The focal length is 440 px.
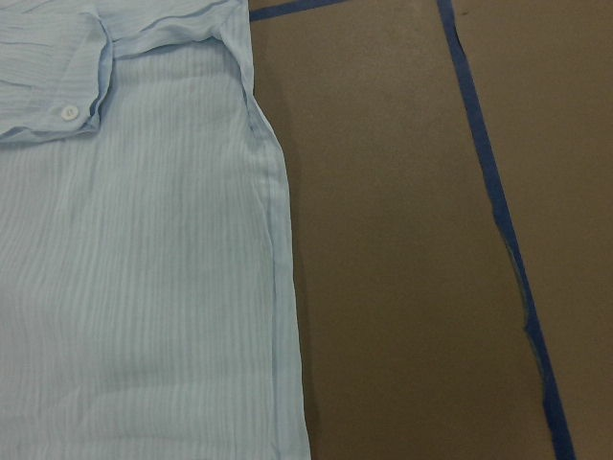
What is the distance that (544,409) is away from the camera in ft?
0.78

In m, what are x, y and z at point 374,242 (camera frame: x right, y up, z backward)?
(0.042, -0.009, -0.276)

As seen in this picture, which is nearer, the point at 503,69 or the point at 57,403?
the point at 57,403

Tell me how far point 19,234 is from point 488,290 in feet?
1.02

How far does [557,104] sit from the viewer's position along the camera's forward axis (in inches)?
11.24

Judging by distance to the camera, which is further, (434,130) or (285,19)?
(285,19)

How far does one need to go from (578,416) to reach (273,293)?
18.0 cm

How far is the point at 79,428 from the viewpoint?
0.26m

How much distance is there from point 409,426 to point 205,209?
18.2cm

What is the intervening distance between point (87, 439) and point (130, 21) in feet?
0.99

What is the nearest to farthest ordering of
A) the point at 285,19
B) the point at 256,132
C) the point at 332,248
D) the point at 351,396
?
the point at 351,396 < the point at 332,248 < the point at 256,132 < the point at 285,19

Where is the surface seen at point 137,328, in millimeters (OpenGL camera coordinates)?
(-106, -62, -276)

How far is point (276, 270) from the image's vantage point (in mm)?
277

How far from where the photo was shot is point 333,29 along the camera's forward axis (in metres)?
0.32

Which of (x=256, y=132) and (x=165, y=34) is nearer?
(x=256, y=132)

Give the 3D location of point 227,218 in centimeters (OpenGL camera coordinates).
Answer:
(-5.3, 0.7, -29.1)

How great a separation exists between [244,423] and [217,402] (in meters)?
0.02

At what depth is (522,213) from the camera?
26.9 centimetres

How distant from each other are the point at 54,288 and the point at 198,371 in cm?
11.2

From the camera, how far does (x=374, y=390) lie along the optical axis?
25.2 cm

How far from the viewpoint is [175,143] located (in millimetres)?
312

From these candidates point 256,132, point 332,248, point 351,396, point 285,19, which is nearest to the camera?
point 351,396

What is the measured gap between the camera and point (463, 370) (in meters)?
0.25
